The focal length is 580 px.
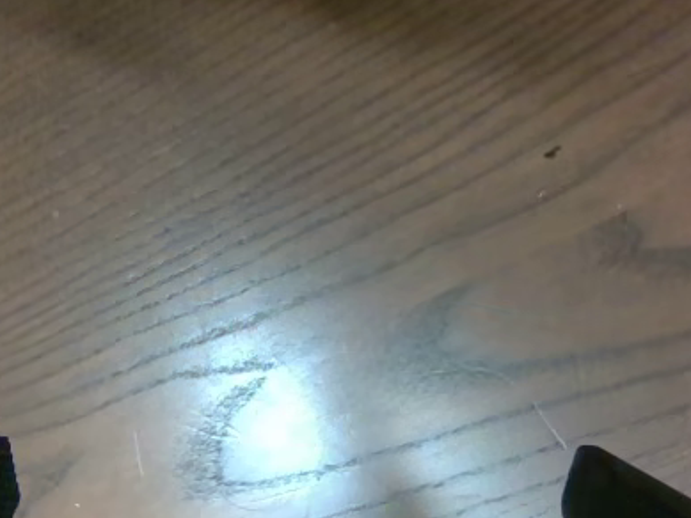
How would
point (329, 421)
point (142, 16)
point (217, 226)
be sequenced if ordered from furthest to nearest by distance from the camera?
point (329, 421)
point (217, 226)
point (142, 16)

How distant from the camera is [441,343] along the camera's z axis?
0.207 metres

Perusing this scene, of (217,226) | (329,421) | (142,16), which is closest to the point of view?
(142,16)

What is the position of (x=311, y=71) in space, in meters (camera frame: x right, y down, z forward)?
(-0.011, -0.057, 0.176)

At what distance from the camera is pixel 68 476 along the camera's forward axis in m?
0.211

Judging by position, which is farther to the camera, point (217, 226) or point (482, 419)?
point (482, 419)

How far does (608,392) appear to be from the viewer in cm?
21.9

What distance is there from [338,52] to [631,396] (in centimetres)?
16.0

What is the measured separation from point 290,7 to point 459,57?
5.2 centimetres

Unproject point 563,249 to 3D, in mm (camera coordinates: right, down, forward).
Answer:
(72, -3, 201)

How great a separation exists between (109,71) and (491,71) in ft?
0.381

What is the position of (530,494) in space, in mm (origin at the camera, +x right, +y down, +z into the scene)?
(71, 92, 229)

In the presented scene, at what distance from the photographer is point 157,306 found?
194 millimetres

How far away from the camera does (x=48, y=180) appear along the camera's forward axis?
17.8 centimetres

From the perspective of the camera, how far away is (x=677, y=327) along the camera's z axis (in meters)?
0.213

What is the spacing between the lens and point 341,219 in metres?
0.191

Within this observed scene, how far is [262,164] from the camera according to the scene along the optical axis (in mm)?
183

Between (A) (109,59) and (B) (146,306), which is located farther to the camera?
(B) (146,306)

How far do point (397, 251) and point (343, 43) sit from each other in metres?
0.068

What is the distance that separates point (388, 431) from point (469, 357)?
4.1 cm

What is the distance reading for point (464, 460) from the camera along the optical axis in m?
0.222

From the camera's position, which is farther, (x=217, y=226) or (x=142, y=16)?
(x=217, y=226)

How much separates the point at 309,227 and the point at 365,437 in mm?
83
